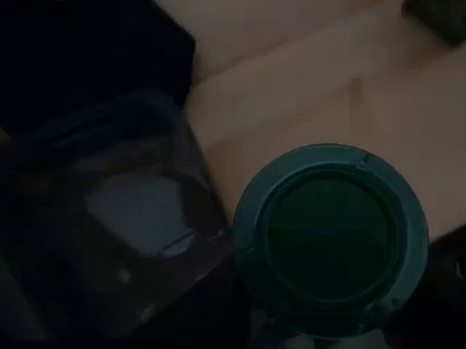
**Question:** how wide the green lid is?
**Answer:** around 1.8 inches

